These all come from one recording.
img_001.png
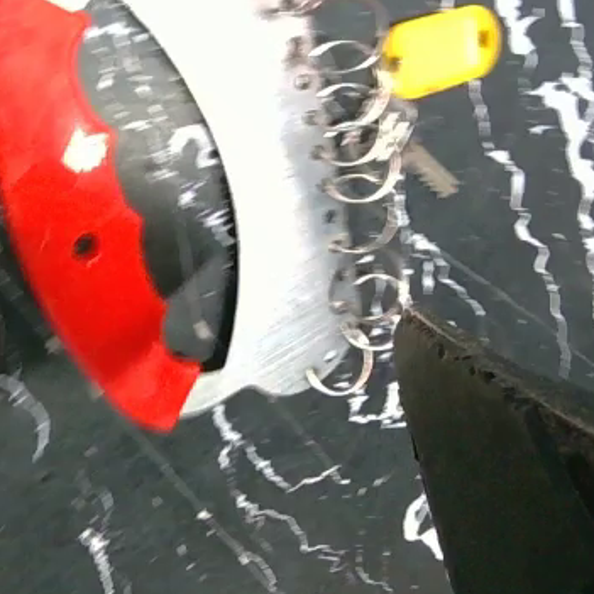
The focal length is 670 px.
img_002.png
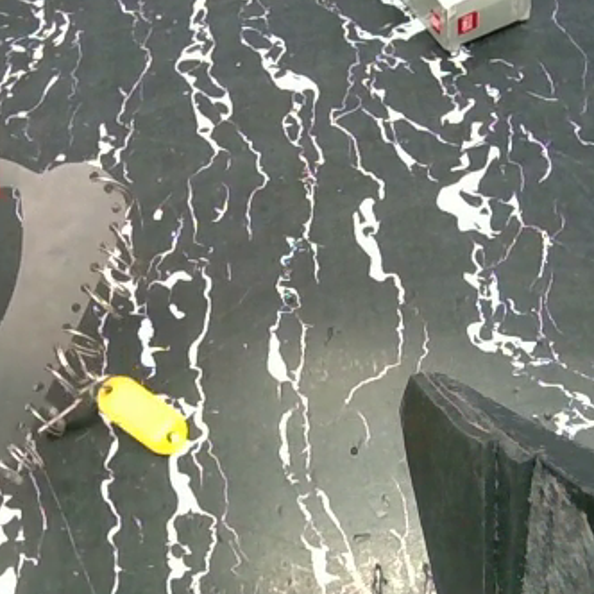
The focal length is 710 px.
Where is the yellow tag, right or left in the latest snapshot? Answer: left
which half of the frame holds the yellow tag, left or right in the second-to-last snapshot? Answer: right
